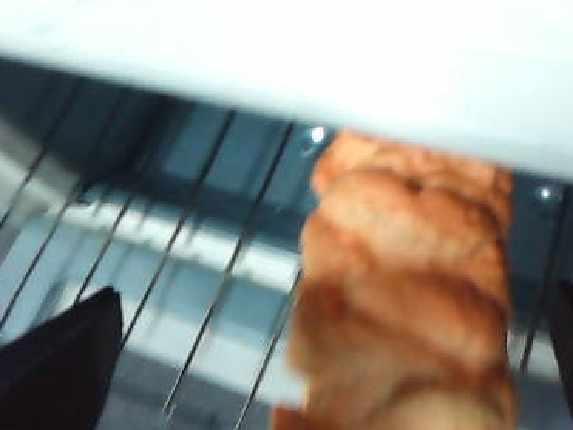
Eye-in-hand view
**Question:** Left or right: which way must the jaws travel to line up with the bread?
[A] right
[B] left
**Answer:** A

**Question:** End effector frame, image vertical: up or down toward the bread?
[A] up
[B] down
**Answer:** B

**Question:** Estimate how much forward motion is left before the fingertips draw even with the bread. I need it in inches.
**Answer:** 0.8 in.

